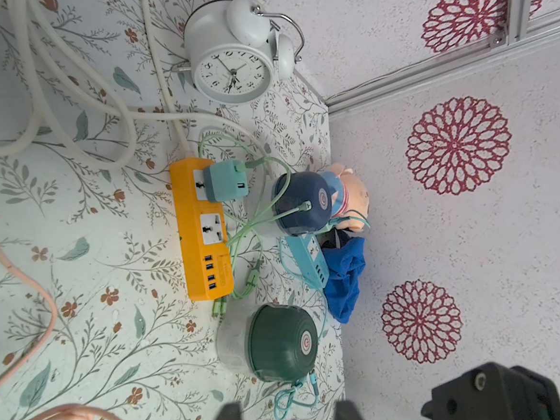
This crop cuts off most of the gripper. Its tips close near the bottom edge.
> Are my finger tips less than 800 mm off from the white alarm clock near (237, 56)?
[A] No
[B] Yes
B
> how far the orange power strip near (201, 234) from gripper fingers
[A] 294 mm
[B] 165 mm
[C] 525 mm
A
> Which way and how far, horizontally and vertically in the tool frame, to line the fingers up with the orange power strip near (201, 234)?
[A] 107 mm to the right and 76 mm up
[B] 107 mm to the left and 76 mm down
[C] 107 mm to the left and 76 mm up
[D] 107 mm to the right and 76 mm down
B
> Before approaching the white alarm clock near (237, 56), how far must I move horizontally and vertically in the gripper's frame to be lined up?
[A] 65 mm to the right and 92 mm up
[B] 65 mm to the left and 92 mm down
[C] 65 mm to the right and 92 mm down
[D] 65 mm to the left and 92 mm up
D
